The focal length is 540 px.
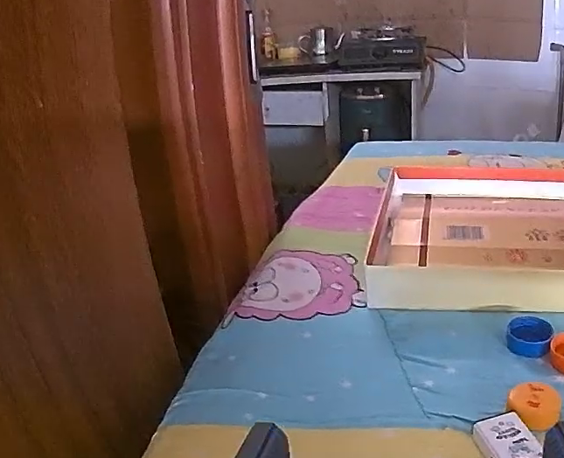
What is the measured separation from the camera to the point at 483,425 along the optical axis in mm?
233

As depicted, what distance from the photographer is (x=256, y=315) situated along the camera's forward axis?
373 mm

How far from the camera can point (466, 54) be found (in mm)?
2161

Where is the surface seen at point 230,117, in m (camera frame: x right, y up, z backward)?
(-0.044, 0.090, -0.431)

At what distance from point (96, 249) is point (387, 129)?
1809 mm

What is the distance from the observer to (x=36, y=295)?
0.235 metres

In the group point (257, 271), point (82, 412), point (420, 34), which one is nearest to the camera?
point (82, 412)

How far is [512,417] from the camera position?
0.234m

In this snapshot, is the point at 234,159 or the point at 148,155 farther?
the point at 234,159

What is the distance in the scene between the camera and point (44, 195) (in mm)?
241

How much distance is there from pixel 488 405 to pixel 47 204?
0.248 metres

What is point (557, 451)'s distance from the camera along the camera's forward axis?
3.63 inches

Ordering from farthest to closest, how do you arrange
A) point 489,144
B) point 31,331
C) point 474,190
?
point 489,144 > point 474,190 > point 31,331

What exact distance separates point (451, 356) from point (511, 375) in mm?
40

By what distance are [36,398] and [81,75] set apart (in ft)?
0.520

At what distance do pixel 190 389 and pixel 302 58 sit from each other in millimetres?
2004

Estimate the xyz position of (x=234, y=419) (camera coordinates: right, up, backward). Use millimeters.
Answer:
(-29, -101, -279)

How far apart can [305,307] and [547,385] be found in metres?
0.177

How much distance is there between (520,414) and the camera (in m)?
0.238

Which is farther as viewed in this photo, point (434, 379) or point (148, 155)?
point (148, 155)

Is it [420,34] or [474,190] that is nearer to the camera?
[474,190]

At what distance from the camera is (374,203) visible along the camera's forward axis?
0.554 m

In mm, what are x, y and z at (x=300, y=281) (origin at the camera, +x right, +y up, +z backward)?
(14, -40, -408)
